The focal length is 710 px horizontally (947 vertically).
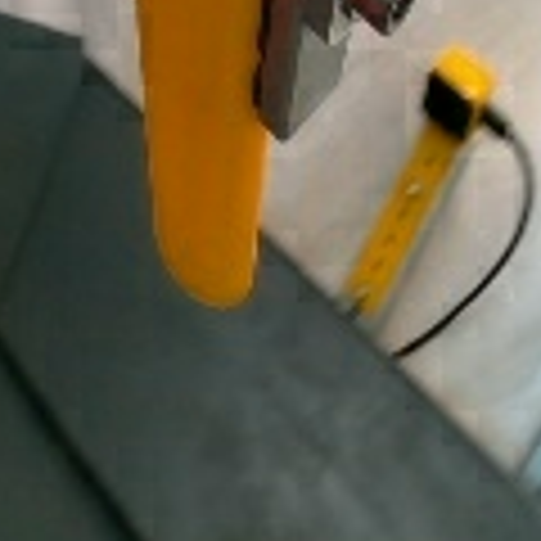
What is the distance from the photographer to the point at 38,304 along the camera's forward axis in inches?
22.06

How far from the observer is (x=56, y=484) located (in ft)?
1.627

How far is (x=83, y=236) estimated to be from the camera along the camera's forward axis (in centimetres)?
58.7

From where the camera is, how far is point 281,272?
1.921 feet

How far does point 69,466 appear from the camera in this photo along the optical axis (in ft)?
1.699

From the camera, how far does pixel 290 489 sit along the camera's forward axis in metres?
0.517

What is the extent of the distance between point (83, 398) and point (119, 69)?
12.54 inches

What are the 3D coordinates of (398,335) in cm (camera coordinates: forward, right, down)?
(65.2, 11.1, 4.1)

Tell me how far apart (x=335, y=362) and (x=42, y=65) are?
32.3 cm

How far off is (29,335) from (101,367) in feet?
0.208

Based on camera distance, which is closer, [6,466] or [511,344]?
[6,466]

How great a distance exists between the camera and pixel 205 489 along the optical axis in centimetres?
51.2

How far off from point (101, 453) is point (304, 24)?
441mm

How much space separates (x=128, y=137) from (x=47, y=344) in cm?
16.4

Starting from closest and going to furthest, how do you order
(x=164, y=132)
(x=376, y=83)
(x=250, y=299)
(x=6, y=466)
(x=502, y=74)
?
(x=164, y=132) < (x=6, y=466) < (x=250, y=299) < (x=502, y=74) < (x=376, y=83)

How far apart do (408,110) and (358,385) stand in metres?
0.204

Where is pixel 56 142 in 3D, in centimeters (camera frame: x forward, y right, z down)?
(62.3, -19.5, -8.8)

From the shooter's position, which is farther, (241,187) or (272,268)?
(272,268)

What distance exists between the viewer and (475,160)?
628 mm

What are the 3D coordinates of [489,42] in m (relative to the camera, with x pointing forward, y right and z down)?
(0.616, 0.185, -0.146)

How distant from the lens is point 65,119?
0.635 meters

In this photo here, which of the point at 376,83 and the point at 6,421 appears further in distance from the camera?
the point at 376,83

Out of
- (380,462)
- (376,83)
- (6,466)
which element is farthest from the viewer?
(376,83)
